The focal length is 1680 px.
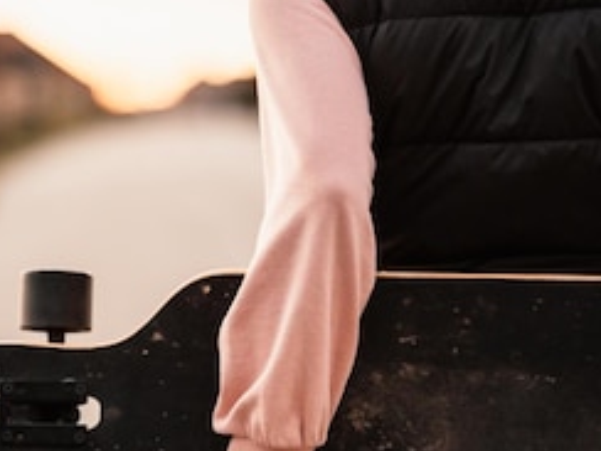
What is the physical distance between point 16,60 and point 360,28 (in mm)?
49671

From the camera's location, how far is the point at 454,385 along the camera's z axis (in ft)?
6.28

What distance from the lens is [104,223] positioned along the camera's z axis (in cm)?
2111

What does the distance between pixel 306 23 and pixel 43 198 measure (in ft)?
78.4

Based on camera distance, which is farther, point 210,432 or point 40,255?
point 40,255

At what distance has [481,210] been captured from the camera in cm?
190

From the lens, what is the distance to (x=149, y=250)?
1788cm

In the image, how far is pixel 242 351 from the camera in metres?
1.82

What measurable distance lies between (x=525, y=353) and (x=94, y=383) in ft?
1.67

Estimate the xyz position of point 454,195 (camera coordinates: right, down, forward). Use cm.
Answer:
(17, -3, 189)

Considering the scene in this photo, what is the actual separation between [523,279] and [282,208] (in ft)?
0.95

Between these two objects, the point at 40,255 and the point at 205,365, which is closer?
the point at 205,365

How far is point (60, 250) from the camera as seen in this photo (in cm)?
1866

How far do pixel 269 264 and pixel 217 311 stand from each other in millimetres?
163

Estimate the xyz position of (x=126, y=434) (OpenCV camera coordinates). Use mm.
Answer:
(-204, 246, 1963)

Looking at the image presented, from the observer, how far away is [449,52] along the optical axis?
1862 millimetres

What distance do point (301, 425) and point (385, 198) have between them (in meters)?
0.29

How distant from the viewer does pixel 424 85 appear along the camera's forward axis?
1.87 meters

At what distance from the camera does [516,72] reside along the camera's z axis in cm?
186

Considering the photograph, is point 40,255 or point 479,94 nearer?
point 479,94

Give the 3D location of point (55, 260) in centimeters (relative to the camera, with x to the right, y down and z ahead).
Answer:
(-254, 36, 1745)
